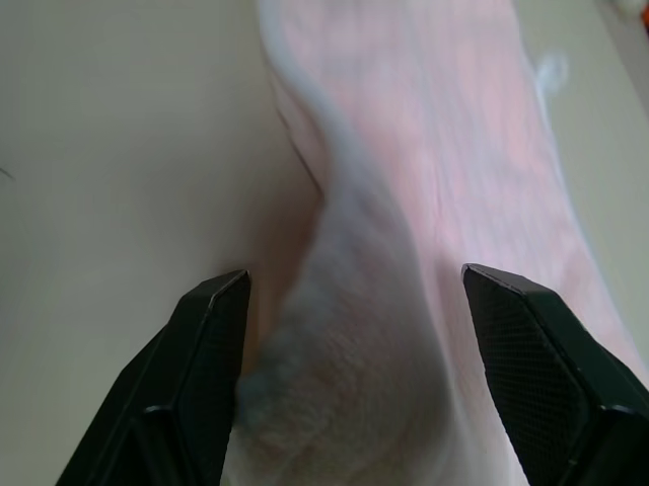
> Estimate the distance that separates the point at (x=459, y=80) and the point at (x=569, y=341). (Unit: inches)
about 6.0 in
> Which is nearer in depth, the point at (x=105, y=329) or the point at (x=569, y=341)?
the point at (x=569, y=341)
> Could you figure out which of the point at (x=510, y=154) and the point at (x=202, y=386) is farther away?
the point at (x=510, y=154)
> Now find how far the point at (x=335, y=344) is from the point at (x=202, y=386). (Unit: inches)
about 1.0 in
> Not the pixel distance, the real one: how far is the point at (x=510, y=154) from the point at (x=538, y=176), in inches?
about 0.9 in
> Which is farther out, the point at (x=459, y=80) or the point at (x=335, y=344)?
the point at (x=459, y=80)
